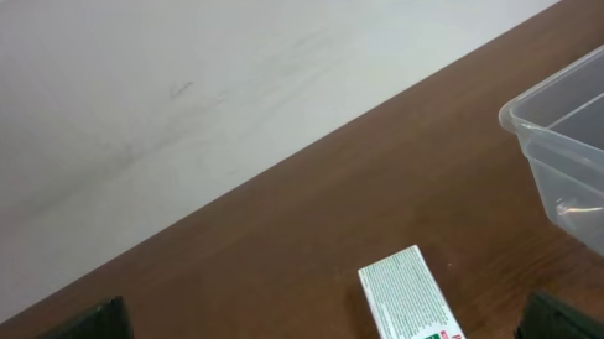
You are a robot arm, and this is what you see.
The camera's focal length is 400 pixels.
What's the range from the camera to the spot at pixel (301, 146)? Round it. Roughly 0.64m from the viewpoint.
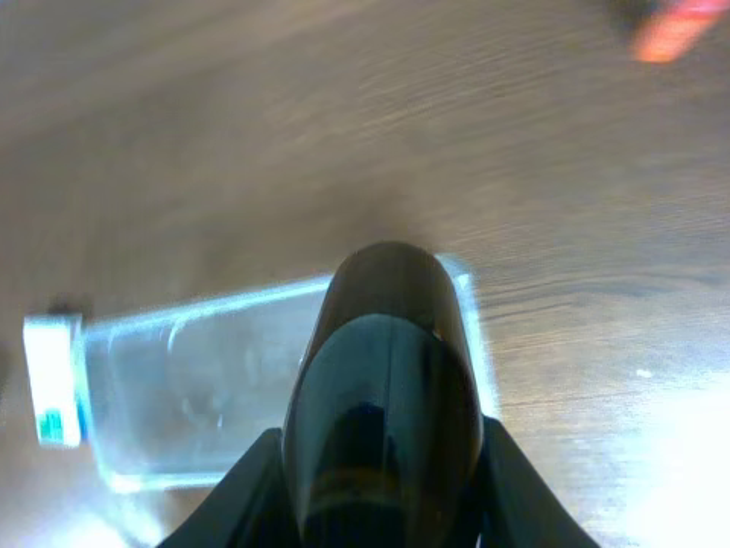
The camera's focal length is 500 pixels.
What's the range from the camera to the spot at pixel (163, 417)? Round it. Roughly 0.49m from the viewpoint.
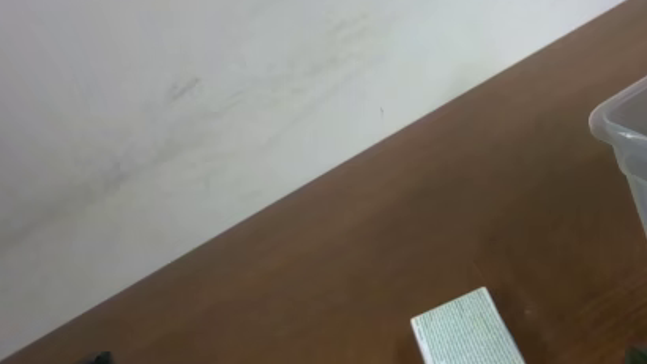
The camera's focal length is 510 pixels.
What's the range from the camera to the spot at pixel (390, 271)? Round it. Roughly 0.41m from the viewpoint.
